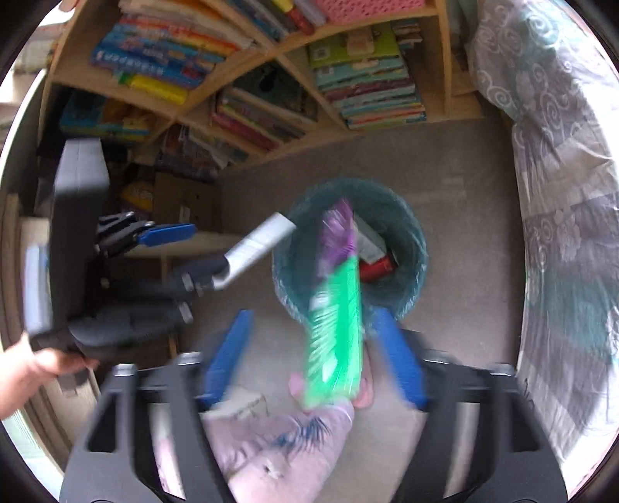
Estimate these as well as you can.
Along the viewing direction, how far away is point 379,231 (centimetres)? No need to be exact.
49 centimetres or so.
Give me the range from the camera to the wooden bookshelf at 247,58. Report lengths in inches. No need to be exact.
Depth: 12 inches.
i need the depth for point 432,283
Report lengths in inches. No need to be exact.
I'd say 21 inches.
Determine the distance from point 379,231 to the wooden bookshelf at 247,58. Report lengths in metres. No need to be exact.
Somewhere around 0.44 metres.
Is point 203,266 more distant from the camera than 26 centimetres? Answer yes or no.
no
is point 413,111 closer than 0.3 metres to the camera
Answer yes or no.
no
